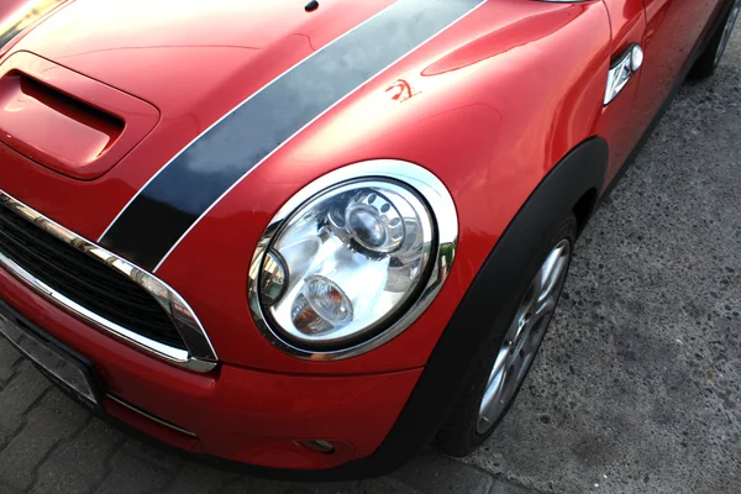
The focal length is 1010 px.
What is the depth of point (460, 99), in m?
1.466
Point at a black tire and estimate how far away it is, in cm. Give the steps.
Pixel: (473, 392)
Edge pixels: (448, 453), (569, 214)
Size in pixels = sqrt((569 - 448)^2 + (453 - 214)^2) = 268 px
Real size ≈ 42.5 cm
Depth = focal length * real size / size in pixels = 1010 * 42.5 / 268 = 160.2 cm
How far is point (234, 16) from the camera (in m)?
1.596
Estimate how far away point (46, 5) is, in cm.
171.0
